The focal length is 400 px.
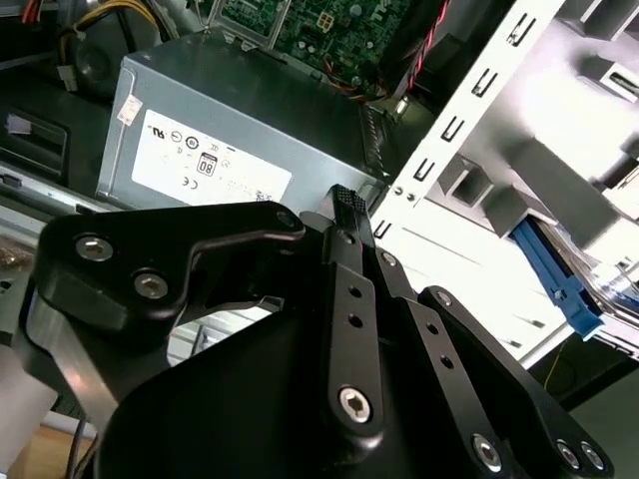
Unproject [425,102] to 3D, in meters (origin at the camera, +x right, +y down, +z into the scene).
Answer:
(0.051, -0.064, 0.185)

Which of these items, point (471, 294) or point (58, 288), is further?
point (471, 294)

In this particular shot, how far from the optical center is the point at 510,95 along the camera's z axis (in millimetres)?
324

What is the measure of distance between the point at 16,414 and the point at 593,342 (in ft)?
6.161

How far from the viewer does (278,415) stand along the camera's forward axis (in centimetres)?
6.5

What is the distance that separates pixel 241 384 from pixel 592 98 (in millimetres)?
374

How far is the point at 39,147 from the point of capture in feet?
0.682

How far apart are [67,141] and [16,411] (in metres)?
0.297

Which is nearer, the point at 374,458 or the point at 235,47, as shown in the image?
the point at 374,458

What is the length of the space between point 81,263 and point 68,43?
32.3 cm

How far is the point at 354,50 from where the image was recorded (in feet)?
0.975

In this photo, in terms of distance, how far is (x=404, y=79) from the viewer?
0.577 feet

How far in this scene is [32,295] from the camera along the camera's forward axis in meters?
0.076

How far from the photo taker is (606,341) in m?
0.268

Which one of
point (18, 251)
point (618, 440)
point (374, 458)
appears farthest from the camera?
point (618, 440)

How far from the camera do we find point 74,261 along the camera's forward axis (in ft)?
0.227

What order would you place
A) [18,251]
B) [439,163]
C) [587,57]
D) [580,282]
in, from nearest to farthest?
[439,163] < [580,282] < [587,57] < [18,251]

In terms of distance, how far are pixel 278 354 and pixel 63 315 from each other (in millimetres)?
40

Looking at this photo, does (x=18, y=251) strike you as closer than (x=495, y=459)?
No

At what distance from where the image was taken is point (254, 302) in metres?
0.108

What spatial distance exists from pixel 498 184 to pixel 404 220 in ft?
0.697

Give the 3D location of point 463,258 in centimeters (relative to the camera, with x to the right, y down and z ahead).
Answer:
(15.6, 2.3, 42.3)

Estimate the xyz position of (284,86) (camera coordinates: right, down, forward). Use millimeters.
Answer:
(-22, -99, 258)
